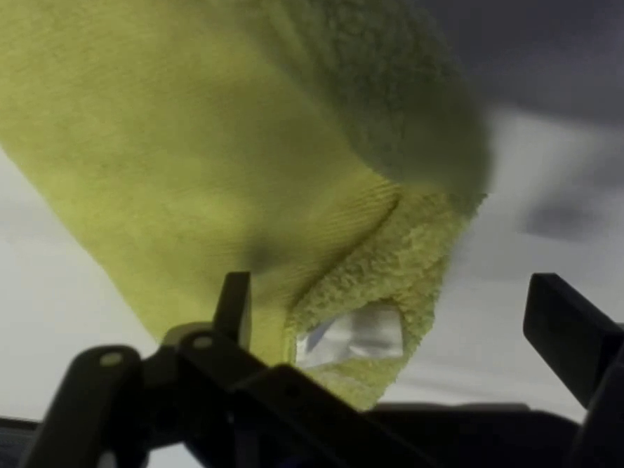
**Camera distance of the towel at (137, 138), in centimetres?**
15.5

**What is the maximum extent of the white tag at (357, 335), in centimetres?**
3.5

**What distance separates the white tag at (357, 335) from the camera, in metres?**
0.173

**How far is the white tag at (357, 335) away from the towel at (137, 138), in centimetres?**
9.5

